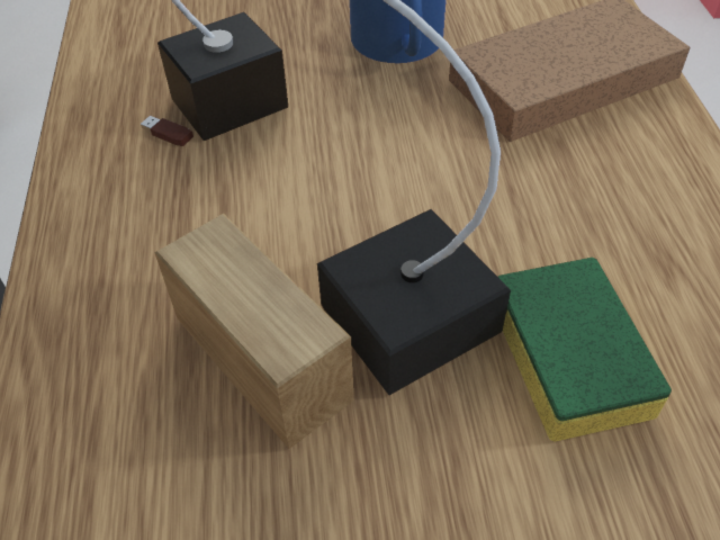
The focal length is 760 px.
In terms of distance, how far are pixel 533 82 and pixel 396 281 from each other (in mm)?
236

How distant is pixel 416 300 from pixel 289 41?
1.143 ft

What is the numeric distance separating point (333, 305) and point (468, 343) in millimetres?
84

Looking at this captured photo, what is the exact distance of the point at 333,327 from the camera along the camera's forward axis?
39.6cm

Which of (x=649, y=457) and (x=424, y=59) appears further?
(x=424, y=59)

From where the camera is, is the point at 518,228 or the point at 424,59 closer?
the point at 518,228

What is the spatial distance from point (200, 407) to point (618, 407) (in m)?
0.234

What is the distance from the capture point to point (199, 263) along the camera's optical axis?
42.7 centimetres

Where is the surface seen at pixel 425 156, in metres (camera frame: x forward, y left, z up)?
(0.580, -0.050, 0.086)

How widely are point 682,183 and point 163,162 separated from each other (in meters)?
0.386

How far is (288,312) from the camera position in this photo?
0.404m

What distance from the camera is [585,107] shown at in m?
0.603

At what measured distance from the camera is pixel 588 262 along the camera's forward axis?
0.470 m

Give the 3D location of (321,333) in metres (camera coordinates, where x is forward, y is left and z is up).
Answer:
(0.394, 0.020, -0.033)

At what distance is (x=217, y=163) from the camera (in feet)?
1.905

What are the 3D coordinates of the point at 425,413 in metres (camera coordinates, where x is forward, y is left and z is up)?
(0.439, -0.038, -0.083)

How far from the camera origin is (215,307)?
0.407 metres

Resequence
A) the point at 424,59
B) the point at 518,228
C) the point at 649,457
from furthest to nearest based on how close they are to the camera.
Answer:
1. the point at 424,59
2. the point at 518,228
3. the point at 649,457

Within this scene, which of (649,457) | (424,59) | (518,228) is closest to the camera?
(649,457)

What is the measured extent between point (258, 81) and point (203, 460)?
29.9 centimetres

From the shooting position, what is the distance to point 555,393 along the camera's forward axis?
0.411 meters

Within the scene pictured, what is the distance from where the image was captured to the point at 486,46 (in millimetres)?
619

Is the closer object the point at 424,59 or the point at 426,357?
the point at 426,357
